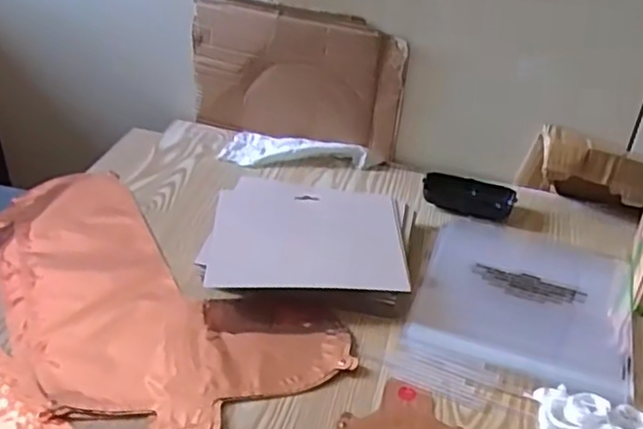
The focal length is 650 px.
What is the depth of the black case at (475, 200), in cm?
78.7
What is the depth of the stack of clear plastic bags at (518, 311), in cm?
65.4
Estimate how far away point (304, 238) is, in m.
0.674
